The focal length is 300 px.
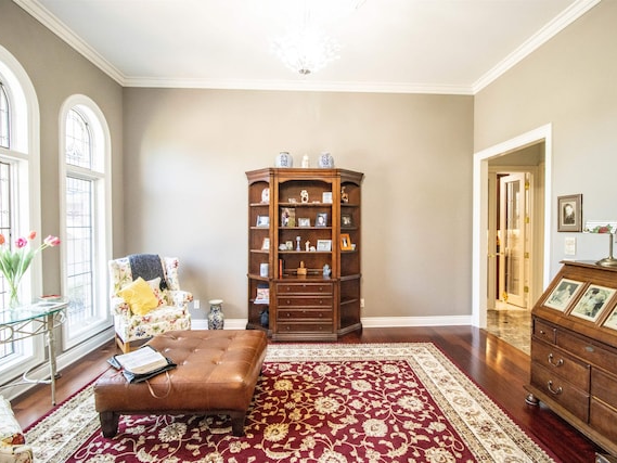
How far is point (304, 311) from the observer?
12.4ft

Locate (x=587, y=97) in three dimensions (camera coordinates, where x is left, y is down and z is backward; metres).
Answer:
(-2.33, -1.12, -2.49)

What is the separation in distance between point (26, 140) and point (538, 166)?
675 centimetres

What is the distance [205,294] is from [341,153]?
269 centimetres

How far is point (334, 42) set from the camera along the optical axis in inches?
125

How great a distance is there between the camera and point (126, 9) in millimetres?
2786

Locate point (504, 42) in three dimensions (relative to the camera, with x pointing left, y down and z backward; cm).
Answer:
(-209, -200, -319)

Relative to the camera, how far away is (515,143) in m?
3.37

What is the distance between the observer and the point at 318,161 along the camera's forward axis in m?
4.14

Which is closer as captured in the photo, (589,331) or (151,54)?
(589,331)

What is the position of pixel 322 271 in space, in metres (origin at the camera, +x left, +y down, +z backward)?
(-0.20, 0.55, -4.12)

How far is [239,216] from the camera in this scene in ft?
13.7

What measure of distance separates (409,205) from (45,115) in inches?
165

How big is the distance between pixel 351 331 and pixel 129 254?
318 centimetres

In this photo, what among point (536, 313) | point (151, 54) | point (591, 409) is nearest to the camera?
point (591, 409)

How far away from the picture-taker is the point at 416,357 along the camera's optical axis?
10.6 ft

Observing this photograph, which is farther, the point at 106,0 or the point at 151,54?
the point at 151,54

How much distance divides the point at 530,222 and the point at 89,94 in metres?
6.65

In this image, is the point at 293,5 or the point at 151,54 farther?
the point at 151,54

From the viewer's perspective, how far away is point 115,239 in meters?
3.99

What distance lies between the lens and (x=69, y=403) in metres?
2.45

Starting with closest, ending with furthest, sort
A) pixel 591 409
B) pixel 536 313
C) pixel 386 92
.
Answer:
pixel 591 409
pixel 536 313
pixel 386 92

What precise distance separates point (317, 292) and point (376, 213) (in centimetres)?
139
